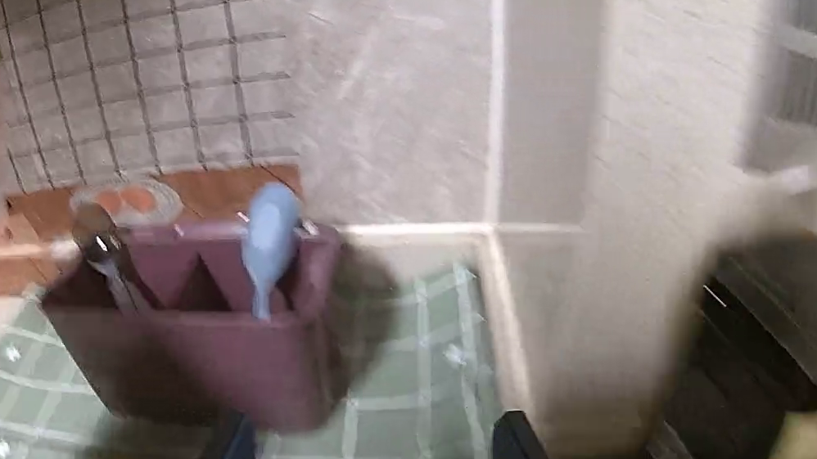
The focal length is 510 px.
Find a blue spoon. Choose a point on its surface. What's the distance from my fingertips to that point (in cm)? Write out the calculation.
Where the fingertips would meet: at (378, 428), depth ≈ 12.9 cm
Blue spoon: at (268, 233), depth ≈ 30.3 cm
Ahead = object depth - fingertip depth = 30.3 - 12.9 = 17.4 cm
Right of the fingertips ≈ -6.6 cm
Down from the fingertips ≈ -7.1 cm
Total distance = sqrt(ahead^2 + right^2 + down^2) = sqrt(17.4^2 + (-6.6)^2 + (-7.1)^2) = 19.9 cm
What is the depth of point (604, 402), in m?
0.231
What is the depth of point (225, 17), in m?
0.305
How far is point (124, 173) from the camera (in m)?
0.384
